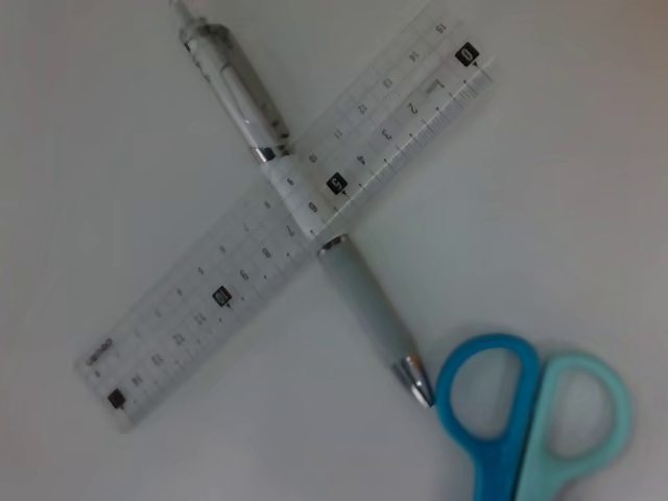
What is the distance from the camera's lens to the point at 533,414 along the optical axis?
0.178m

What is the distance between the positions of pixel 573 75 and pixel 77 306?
0.169 metres

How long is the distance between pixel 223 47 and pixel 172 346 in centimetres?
9.5

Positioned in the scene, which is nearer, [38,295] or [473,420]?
[473,420]

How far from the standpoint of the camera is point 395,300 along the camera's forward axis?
19.0cm

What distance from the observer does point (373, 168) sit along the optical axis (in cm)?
19.3

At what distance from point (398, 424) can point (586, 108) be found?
10.7 centimetres

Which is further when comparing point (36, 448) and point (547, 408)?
point (36, 448)

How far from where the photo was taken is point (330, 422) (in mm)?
191

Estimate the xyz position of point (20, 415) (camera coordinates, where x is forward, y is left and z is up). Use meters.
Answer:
(0.208, 0.105, -0.054)

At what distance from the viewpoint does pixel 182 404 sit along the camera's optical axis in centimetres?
19.9

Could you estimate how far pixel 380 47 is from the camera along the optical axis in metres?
0.195

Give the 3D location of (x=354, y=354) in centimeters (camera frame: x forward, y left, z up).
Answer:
(19.1, -0.4, -3.1)

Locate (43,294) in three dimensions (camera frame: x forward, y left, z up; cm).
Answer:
(21.0, 9.8, -1.4)

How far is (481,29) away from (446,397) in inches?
4.30

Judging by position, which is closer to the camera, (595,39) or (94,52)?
(595,39)

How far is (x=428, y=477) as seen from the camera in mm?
185

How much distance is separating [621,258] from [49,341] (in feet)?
0.586

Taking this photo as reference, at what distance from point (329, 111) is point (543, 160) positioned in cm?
6.5

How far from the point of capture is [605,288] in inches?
7.07

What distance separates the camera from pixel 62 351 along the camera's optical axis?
207mm
